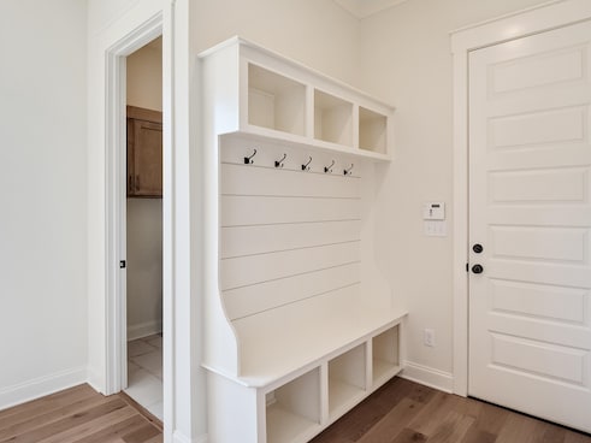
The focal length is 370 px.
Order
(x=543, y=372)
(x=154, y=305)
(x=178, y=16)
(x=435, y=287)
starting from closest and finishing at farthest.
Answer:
(x=178, y=16), (x=543, y=372), (x=435, y=287), (x=154, y=305)

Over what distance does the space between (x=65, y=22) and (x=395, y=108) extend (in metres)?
2.46

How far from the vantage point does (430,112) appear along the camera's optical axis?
2602 mm

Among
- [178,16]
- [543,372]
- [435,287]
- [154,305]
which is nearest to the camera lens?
[178,16]

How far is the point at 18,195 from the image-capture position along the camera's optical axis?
246 cm

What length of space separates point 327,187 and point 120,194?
1456 millimetres

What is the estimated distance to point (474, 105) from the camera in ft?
7.88

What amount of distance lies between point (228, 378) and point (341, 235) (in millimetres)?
1343

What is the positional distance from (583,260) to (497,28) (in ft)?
4.94

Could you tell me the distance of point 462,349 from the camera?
8.20 feet

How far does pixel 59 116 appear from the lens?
8.58 feet

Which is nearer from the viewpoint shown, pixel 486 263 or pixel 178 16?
pixel 178 16

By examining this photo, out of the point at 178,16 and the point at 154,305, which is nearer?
the point at 178,16

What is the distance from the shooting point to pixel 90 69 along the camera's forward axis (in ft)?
8.89

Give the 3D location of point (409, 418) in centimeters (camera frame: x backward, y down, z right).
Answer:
(-228, 119, 70)

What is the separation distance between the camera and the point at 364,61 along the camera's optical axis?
297 cm

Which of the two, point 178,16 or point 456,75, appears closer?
point 178,16

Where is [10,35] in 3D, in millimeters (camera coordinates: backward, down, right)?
(-2393, -1205, -1842)

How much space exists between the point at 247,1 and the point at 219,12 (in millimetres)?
246

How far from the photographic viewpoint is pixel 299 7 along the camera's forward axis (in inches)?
96.3

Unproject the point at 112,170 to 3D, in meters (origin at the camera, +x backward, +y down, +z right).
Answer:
(-2.58, -0.36, -1.26)

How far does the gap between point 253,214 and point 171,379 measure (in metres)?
0.97

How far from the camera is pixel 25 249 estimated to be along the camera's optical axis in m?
2.50
